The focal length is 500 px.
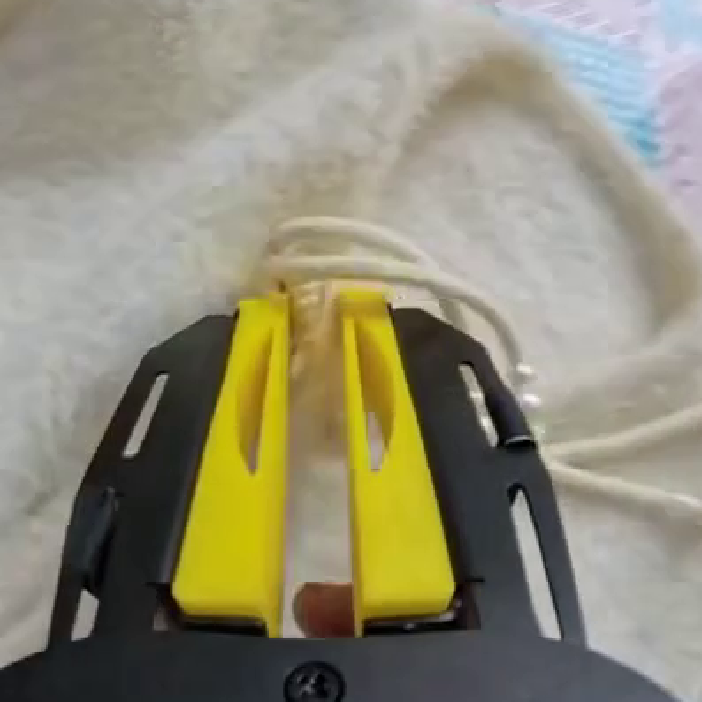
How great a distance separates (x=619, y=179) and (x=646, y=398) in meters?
0.091

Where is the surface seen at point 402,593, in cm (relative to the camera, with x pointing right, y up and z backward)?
(0.7, -3.3, -6.3)

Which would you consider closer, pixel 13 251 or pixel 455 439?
pixel 455 439

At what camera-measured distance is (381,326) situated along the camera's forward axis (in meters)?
0.106

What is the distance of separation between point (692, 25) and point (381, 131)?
234mm

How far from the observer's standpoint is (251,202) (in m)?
0.163

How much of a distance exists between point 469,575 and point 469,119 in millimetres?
170

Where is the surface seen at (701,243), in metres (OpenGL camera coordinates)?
(0.144, 0.041, -0.171)

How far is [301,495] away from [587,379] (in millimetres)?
108

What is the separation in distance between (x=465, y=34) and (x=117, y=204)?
0.485ft

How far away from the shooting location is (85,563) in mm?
64

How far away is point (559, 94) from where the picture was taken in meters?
0.182

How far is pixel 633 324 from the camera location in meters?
0.177

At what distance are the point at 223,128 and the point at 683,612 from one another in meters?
0.266

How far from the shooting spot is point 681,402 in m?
0.165

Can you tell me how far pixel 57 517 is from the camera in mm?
158

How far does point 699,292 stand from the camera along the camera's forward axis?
0.165 m

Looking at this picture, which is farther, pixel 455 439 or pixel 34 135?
pixel 34 135

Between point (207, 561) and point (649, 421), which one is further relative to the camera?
point (649, 421)

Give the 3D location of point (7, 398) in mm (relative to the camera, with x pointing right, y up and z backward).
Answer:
(-129, -20, -162)

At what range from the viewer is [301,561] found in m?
0.163
